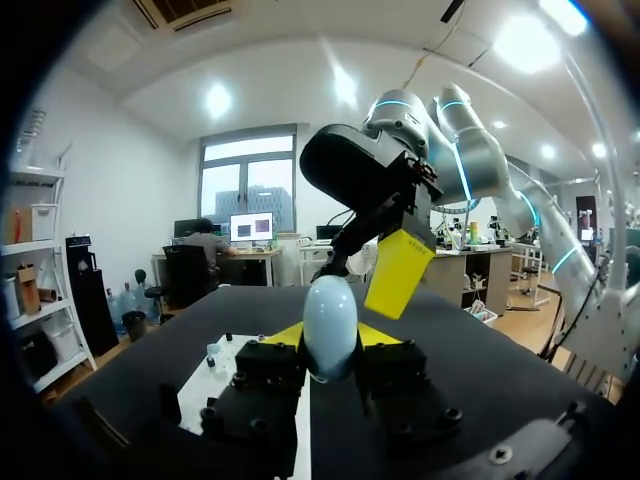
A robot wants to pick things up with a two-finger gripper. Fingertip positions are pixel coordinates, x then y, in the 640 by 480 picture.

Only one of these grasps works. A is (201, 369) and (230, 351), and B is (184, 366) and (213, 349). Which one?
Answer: A

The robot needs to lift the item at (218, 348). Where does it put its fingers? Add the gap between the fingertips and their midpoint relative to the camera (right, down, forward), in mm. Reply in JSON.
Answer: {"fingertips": [[194, 362], [235, 356]], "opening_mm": 64, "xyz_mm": [-160, 161, 229]}

